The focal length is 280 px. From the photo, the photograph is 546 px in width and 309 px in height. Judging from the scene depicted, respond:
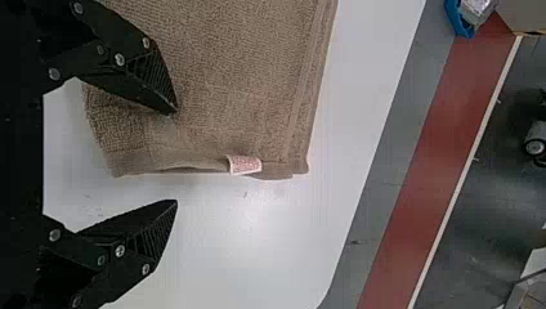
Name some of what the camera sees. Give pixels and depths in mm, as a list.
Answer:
- towel (225,71): 200 mm
- small pale label (245,165): 207 mm

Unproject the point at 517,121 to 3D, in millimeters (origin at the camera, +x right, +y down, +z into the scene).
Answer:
(2346, -310, 2710)

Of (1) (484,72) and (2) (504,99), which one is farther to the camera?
(2) (504,99)

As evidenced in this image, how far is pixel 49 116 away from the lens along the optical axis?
16.1cm

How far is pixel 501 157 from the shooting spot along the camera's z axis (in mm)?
2753

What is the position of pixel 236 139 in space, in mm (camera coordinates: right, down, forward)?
(-32, -11, 218)

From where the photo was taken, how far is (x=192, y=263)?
0.785ft

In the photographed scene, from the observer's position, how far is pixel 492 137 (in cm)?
249.5

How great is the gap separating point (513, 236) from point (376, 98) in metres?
4.794

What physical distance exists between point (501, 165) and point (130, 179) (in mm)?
3540

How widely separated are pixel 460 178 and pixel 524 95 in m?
1.133

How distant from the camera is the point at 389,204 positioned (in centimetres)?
186.0

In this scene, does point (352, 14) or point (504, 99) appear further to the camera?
point (504, 99)

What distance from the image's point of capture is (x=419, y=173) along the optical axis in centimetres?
196.0

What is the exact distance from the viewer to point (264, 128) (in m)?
0.230

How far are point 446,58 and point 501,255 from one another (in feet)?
11.083

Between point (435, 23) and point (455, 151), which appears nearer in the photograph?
point (435, 23)

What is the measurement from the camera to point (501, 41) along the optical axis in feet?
6.842
